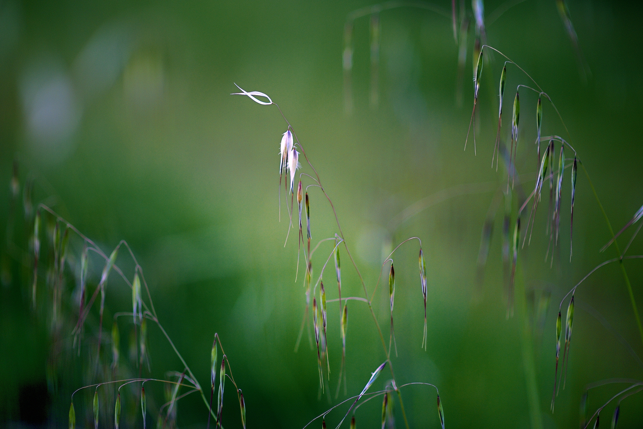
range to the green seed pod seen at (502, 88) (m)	0.19
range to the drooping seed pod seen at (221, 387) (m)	0.20
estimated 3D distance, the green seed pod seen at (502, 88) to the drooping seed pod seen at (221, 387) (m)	0.19
